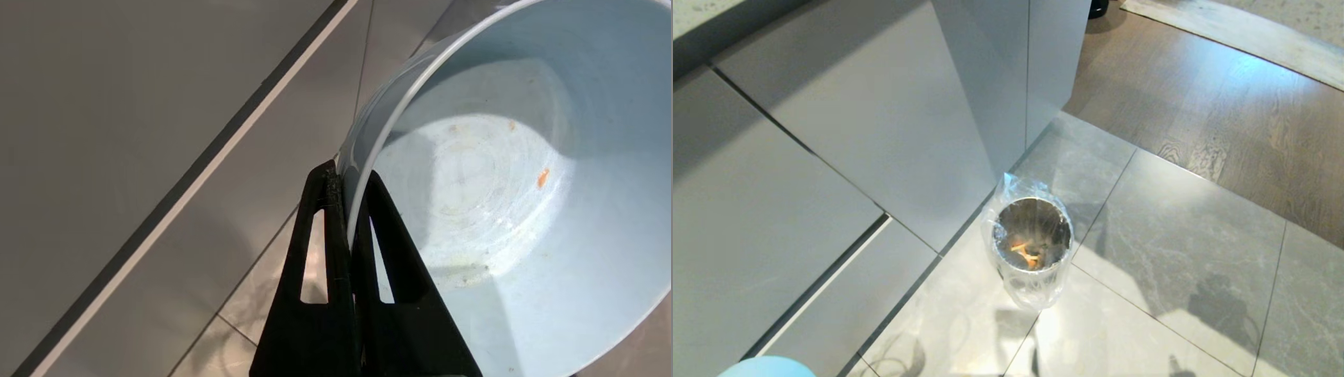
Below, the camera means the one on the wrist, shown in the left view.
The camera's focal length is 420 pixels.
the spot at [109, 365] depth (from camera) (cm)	34.7
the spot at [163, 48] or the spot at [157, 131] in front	spot at [163, 48]
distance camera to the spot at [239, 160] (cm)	35.3
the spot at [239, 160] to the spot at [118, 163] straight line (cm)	13.8
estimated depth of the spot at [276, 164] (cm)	45.3
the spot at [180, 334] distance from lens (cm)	48.5
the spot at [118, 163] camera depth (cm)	22.0
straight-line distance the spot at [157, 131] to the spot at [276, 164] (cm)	22.2
